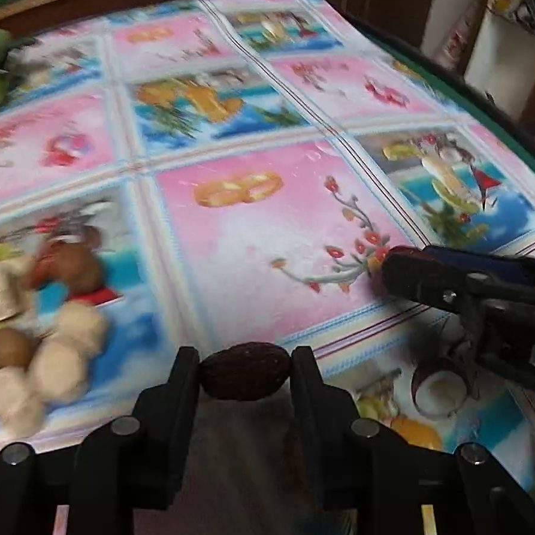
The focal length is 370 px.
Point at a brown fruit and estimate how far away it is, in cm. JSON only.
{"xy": [254, 369], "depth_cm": 11.2}
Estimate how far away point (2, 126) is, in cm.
26.8
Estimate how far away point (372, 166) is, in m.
0.238
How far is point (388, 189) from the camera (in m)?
0.225
